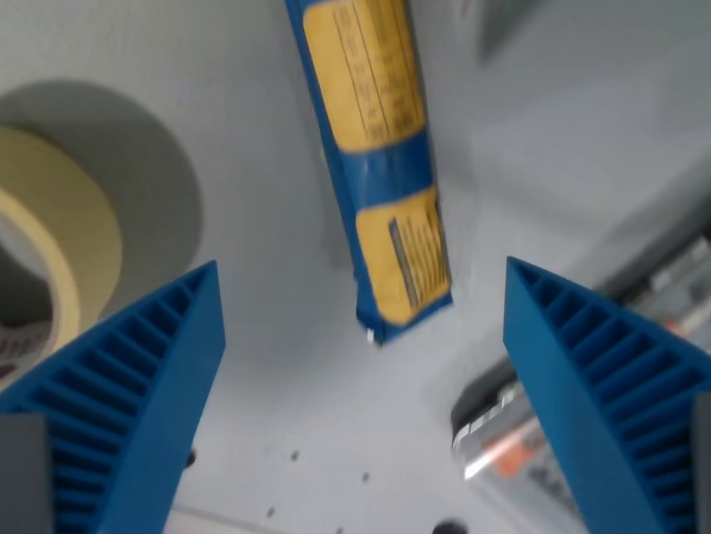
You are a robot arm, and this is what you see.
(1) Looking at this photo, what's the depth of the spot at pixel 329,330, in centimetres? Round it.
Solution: approximately 31 cm
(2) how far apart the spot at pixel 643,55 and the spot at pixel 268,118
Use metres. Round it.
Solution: approximately 0.14 m
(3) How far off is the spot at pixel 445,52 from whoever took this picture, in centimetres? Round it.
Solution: approximately 26 cm
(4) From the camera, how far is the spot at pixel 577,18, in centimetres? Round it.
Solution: approximately 26 cm
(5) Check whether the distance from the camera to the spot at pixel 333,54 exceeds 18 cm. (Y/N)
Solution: Y
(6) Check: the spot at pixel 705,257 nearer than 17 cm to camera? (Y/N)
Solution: N
